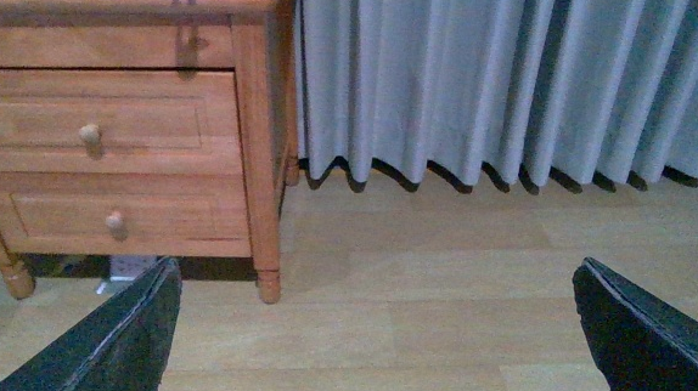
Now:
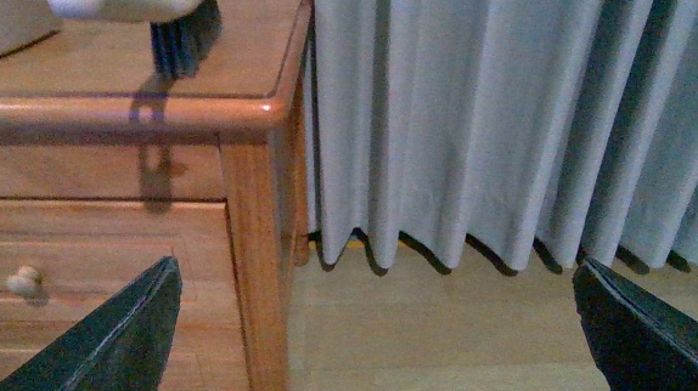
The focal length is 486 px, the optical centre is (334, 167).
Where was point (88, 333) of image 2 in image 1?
on the gripper
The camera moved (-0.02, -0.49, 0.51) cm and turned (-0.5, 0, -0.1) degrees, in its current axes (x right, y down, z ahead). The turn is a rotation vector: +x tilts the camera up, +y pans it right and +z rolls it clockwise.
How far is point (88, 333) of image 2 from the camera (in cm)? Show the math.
Same point in image 1: it moves with the camera, so can't triangulate
Estimated depth ≈ 7.6 cm
